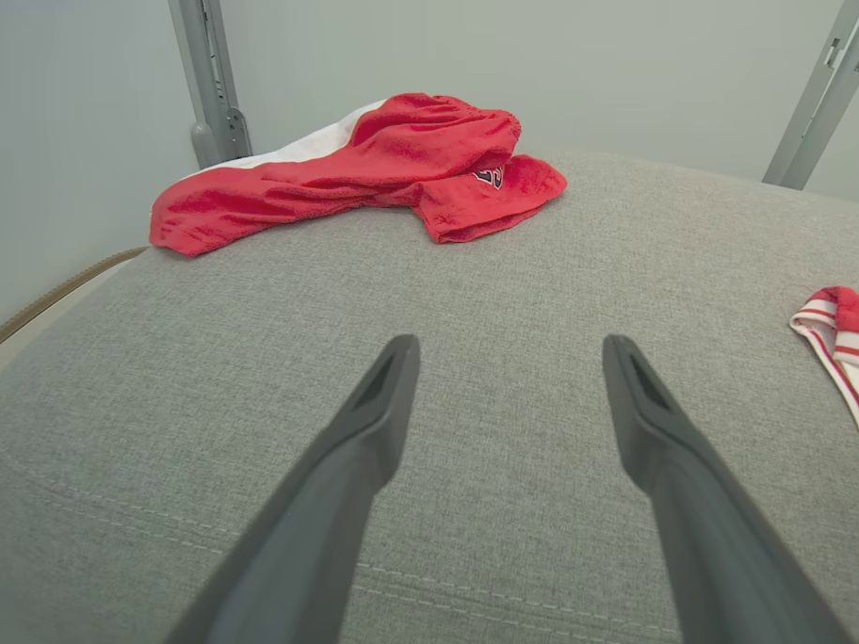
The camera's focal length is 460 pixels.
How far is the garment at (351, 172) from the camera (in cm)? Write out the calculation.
Actual size ≈ 27.8 cm
Opposite edges: (180, 181), (545, 162)
Size in the image = √((545 - 180)² + (181 - 162)²) = 365 px
Distance = focal length × actual size / size in the image = 460 × 27.8 / 365 = 35.0 cm
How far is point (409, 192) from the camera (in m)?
0.318
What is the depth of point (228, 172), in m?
0.346
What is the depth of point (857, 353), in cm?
24.3
